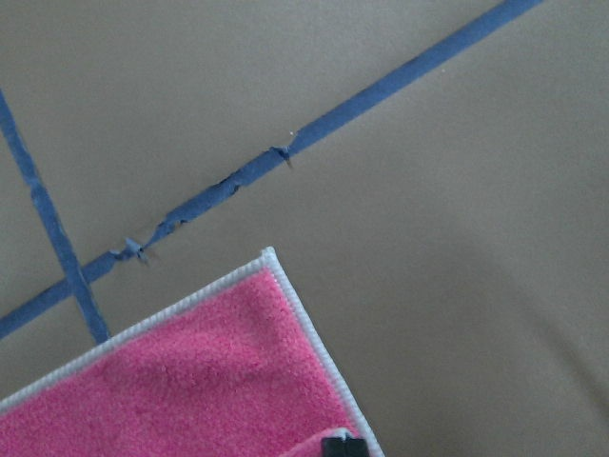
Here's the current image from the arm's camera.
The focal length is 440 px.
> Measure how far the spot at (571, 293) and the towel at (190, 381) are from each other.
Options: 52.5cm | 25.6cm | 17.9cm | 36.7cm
17.9cm
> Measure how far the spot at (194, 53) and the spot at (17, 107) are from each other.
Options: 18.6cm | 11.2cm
11.2cm
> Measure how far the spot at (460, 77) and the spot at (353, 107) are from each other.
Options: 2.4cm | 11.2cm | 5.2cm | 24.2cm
5.2cm
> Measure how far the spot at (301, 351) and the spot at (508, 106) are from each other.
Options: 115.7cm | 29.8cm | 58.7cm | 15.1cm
15.1cm
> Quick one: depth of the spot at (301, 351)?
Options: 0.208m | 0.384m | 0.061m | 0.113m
0.208m
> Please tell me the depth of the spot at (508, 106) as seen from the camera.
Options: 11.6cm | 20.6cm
20.6cm
